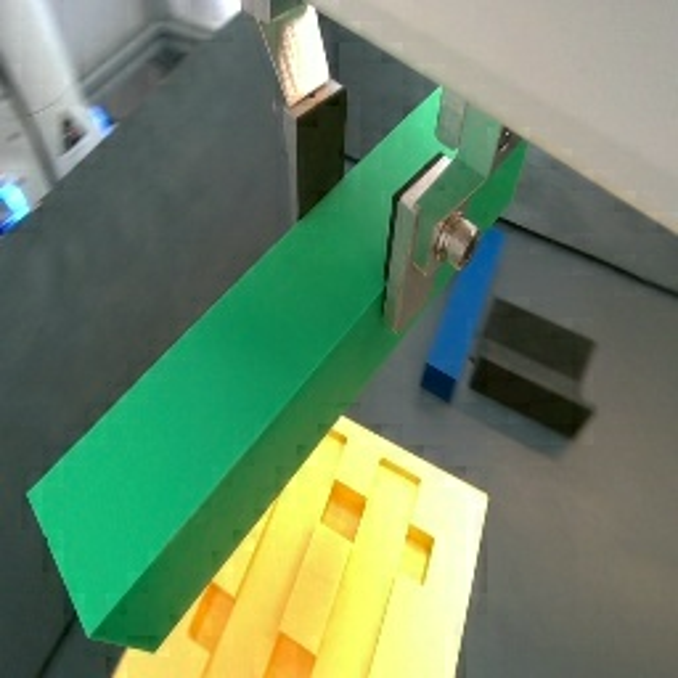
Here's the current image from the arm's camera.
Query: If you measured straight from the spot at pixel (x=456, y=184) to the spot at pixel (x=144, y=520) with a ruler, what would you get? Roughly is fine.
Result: 11 cm
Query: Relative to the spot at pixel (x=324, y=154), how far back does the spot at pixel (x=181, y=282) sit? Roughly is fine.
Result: 30 cm
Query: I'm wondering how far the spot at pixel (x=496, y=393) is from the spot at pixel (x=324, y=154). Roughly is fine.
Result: 37 cm
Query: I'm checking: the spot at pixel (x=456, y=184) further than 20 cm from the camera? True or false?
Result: false
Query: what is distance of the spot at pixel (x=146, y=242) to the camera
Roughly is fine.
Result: 44 cm
